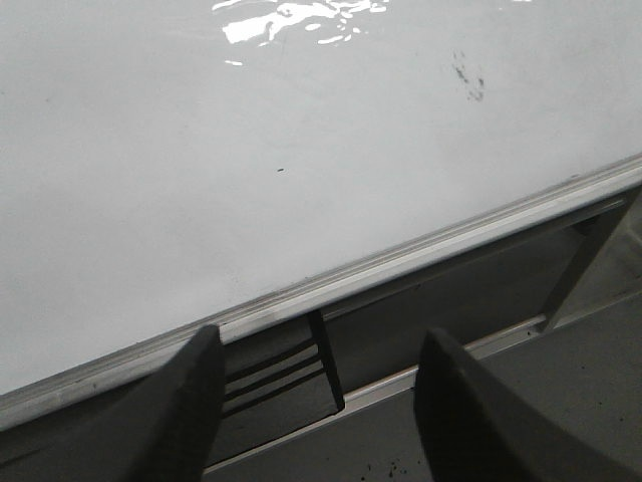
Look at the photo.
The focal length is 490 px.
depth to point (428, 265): 30.4 centimeters
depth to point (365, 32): 24.8 centimeters
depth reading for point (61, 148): 23.0 centimeters
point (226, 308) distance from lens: 28.1 centimeters
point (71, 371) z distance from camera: 26.6 centimeters
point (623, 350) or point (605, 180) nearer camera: Point (605, 180)
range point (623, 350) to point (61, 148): 118.1 centimeters
